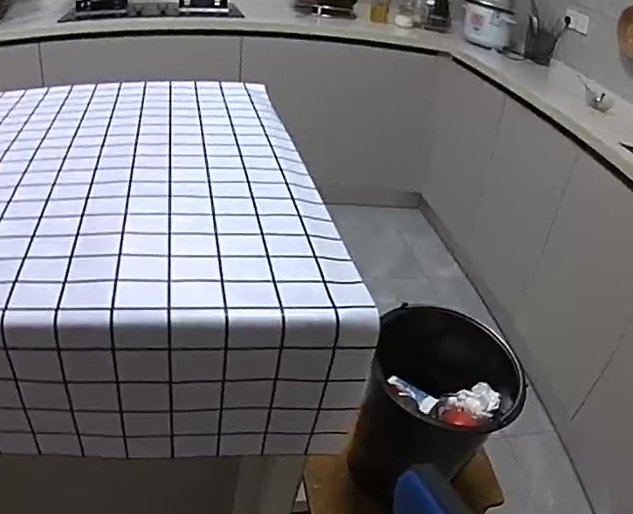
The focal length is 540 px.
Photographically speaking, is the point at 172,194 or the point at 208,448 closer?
the point at 208,448

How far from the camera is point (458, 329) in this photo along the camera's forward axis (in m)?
0.813

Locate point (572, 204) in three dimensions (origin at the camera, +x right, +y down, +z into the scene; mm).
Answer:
(785, -172, 1480)

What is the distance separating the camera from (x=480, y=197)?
199.4cm

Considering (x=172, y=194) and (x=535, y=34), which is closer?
(x=172, y=194)

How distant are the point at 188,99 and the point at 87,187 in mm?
352

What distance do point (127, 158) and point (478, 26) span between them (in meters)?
2.057

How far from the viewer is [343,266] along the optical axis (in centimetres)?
50.5

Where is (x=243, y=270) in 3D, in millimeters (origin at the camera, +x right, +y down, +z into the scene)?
(-65, 12, 472)

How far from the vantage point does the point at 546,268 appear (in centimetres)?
161.3

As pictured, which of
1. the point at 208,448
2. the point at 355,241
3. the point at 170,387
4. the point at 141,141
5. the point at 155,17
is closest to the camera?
the point at 170,387

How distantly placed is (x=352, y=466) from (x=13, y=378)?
577mm

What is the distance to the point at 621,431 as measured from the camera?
1238 millimetres

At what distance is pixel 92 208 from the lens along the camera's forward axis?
0.524 meters

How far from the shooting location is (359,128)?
7.418ft

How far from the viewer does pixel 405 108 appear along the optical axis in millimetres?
2246

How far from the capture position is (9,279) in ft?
1.335

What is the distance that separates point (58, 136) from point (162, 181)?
8.57 inches

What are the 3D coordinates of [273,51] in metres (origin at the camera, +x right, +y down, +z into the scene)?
(-0.130, -0.804, 1.976)

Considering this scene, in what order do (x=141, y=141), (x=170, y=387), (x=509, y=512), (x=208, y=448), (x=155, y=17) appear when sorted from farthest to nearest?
(x=155, y=17), (x=509, y=512), (x=141, y=141), (x=208, y=448), (x=170, y=387)

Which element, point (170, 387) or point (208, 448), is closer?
point (170, 387)

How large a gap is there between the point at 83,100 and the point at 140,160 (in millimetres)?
284

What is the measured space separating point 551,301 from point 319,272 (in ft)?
4.397
